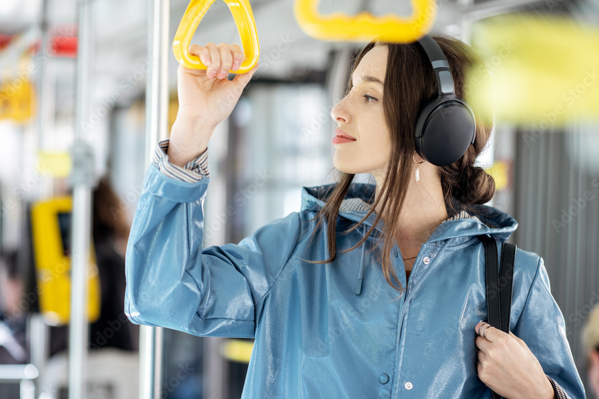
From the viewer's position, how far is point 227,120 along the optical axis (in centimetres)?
333

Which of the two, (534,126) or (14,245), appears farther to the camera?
(14,245)

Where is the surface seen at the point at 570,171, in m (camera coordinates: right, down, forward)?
(1.06, -0.11, 2.29)

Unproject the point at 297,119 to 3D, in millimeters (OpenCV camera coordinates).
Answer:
(-10, -465, 3407)

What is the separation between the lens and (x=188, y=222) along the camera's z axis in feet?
3.27

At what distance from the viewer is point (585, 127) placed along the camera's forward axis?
2307 millimetres

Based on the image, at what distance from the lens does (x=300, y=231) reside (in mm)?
1242

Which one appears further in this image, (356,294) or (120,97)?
(120,97)

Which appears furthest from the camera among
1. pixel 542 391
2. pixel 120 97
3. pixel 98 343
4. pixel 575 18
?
pixel 120 97

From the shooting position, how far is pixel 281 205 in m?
3.40

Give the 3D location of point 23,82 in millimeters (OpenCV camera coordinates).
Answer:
(-1520, -647, 3222)

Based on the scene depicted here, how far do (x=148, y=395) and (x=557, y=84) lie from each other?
2.14 m

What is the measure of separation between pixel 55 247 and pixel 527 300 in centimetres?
214

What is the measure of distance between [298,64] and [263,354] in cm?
251

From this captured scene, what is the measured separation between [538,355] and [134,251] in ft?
2.72

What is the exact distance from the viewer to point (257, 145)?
337 cm

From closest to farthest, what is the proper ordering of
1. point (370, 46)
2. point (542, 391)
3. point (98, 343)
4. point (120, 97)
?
point (542, 391) < point (370, 46) < point (98, 343) < point (120, 97)

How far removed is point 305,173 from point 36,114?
1573mm

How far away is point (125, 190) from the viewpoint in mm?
4201

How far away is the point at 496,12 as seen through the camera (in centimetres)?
185

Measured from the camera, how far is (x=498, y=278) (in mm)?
1189

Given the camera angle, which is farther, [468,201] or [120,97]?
[120,97]

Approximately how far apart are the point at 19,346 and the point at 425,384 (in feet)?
9.57
